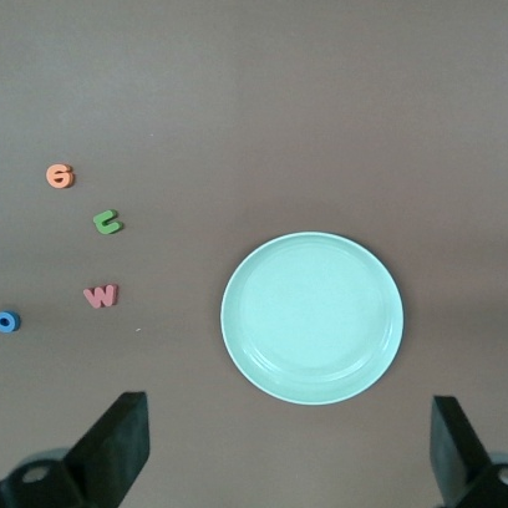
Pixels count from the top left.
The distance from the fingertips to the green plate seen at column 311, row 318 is 38.0 centimetres.
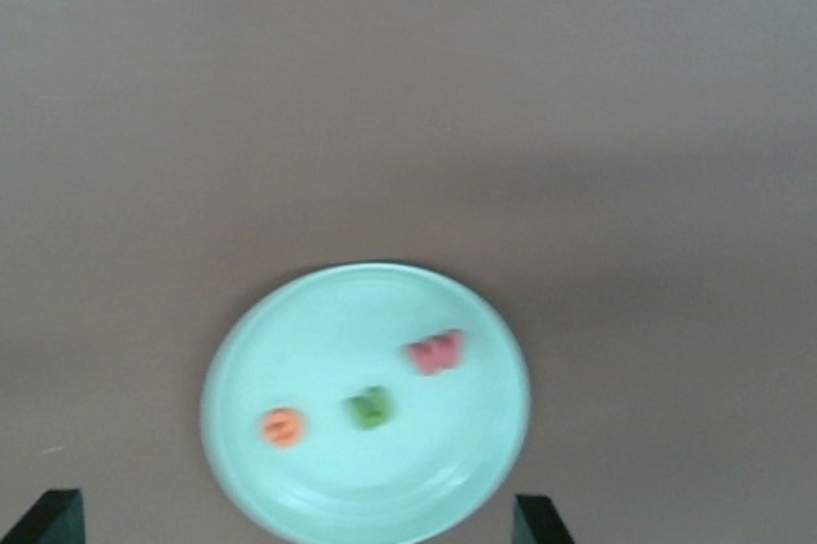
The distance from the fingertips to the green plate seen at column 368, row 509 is 34.6 centimetres.
